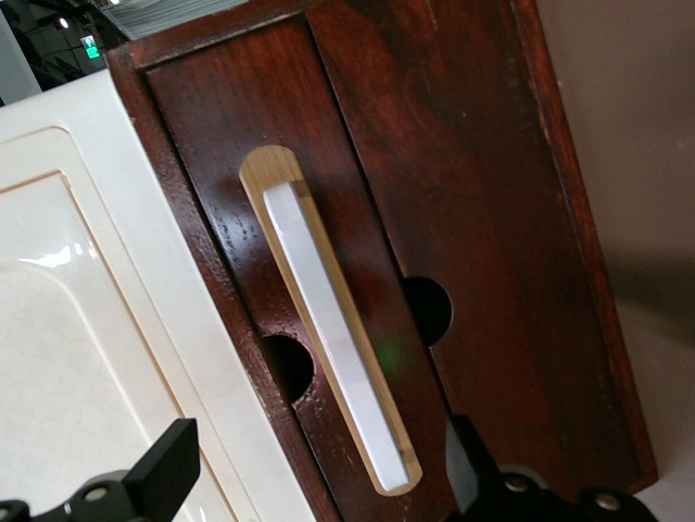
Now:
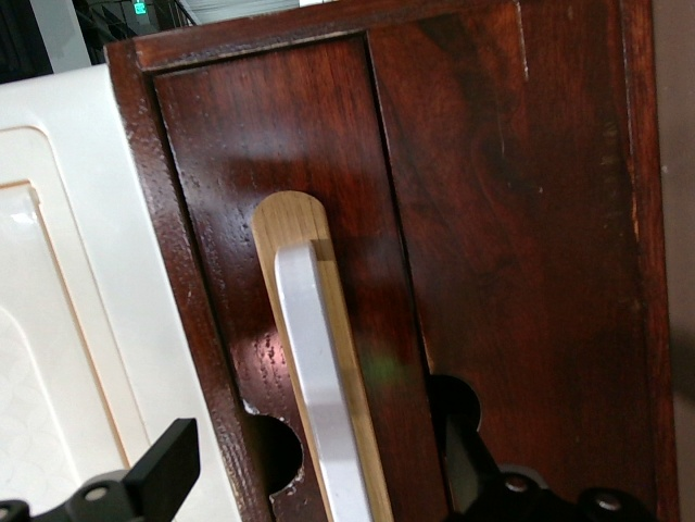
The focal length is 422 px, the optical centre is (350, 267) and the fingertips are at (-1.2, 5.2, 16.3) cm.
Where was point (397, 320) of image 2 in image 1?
[370, 237]
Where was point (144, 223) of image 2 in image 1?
[156, 191]
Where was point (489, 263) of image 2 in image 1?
[434, 179]
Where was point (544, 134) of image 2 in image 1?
[458, 70]
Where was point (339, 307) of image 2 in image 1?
[321, 233]
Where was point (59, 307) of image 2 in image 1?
[99, 272]
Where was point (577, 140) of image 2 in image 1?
[485, 71]
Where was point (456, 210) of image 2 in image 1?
[400, 140]
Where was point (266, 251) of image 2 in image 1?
[256, 197]
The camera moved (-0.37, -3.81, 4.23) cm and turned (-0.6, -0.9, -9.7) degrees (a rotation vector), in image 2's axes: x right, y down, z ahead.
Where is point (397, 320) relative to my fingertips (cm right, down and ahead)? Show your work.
In image 1: (370, 237)
Lens distortion: small
Without the rotation = (370, 237) rotated by (0.6, 0.9, 9.7) degrees = (382, 237)
Parallax in y = 237 - 320 = -83 px
Pixels from centre = 237 - 267 = -30 px
Depth = (focal length * move down - pixels from centre * move ahead) / parallax = (422 * (-3.81) - (-30) * 4.23) / (-83) = (-1607.82 - (-126.9)) / (-83) = -1480.92 / (-83) = 17.8 cm
Right of the camera = (x - centre x) * depth / focal length = (397 - 350) * 17.8 / 422 = 2.0 cm
Down from the camera = (y - centre y) * depth / focal length = (320 - 267) * 17.8 / 422 = 2.2 cm
Offset = (right, down, depth) - fingertips = (2.0, 2.2, 17.8) - (-1.2, 5.2, 16.3) = (3.2, -3.0, 1.5) cm
If I closed now, would that point be between the fingertips? no
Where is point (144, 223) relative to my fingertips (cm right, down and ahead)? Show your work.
In image 1: (156, 191)
Lens distortion: small
Without the rotation = (156, 191) rotated by (0.6, 0.9, 9.7) degrees = (179, 156)
Parallax in y = 156 - 223 = -67 px
Pixels from centre = 156 - 267 = -111 px
Depth = (focal length * move down - pixels from centre * move ahead) / parallax = (422 * (-3.81) - (-111) * 4.23) / (-67) = (-1607.82 - (-469.53)) / (-67) = -1138.29 / (-67) = 17.0 cm
Right of the camera = (x - centre x) * depth / focal length = (144 - 350) * 17.0 / 422 = -8.3 cm
Down from the camera = (y - centre y) * depth / focal length = (223 - 267) * 17.0 / 422 = -1.8 cm
Offset = (right, down, depth) - fingertips = (-8.3, -1.8, 17.0) - (-1.2, 5.2, 16.3) = (-7.1, -7.0, 0.7) cm
If I closed now, would that point be between the fingertips? no
